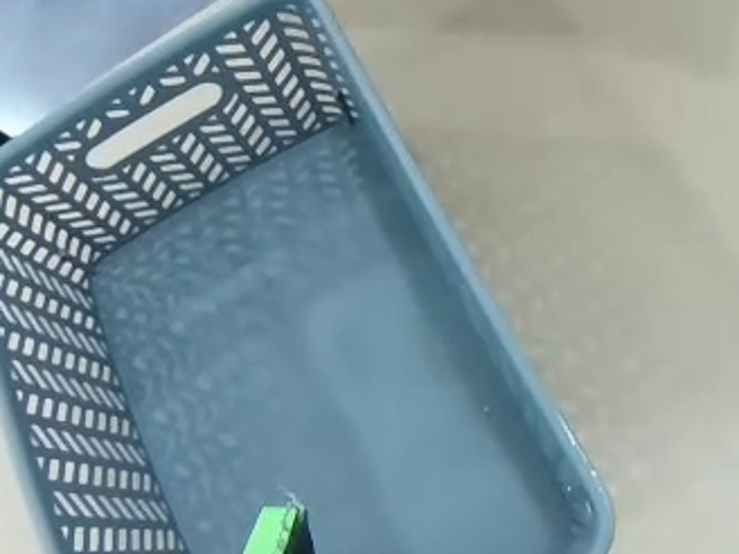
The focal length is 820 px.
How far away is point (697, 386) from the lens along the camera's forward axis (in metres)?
0.401

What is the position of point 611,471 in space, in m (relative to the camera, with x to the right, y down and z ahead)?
(0.123, 0.102, 0.400)

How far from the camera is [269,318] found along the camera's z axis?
0.467 m

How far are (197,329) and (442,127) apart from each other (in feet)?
0.622

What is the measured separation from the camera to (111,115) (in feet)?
1.344

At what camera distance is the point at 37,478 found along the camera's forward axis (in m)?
0.345

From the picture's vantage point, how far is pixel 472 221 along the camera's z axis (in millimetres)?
460

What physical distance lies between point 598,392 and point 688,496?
0.240 ft

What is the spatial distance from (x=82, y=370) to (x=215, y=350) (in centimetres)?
7.9

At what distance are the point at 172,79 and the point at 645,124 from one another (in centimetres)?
26.8

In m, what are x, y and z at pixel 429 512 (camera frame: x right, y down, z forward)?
(0.029, 0.123, 0.415)

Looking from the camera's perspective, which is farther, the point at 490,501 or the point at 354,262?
the point at 354,262

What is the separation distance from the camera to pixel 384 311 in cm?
45.2

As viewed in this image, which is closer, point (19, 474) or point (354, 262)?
point (19, 474)

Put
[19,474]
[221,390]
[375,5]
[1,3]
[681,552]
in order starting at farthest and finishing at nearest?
1. [1,3]
2. [375,5]
3. [221,390]
4. [681,552]
5. [19,474]

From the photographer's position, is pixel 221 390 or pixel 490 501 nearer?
pixel 490 501

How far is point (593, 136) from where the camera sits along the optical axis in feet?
1.497

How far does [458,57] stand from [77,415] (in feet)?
1.011

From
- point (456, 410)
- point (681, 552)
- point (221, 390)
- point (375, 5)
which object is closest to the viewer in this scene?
point (681, 552)

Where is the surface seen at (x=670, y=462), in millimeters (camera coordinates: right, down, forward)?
(153, 98, 393)

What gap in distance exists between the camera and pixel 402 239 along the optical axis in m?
0.462

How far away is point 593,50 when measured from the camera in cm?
47.3

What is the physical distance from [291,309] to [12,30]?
5.711 ft
